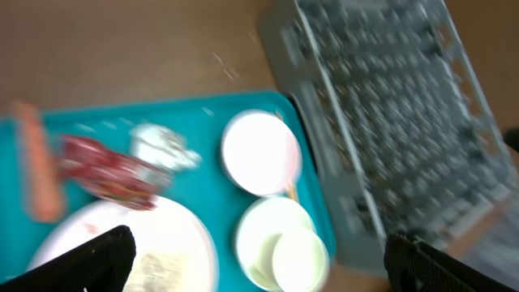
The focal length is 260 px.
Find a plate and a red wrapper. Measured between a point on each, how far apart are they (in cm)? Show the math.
Plate: pixel (173, 240), depth ≈ 33.1 cm
Red wrapper: pixel (117, 178), depth ≈ 30.8 cm
Offset in the image plane ≈ 10.0 cm
Depth offset = 33.1 − 30.8 = 2.3 cm
Straight-line distance = √(offset in the image plane² + depth offset²) = √(10.0² + 2.3²) = 10.3 cm
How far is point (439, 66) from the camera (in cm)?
67.5
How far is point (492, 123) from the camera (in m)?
0.616
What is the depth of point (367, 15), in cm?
58.4
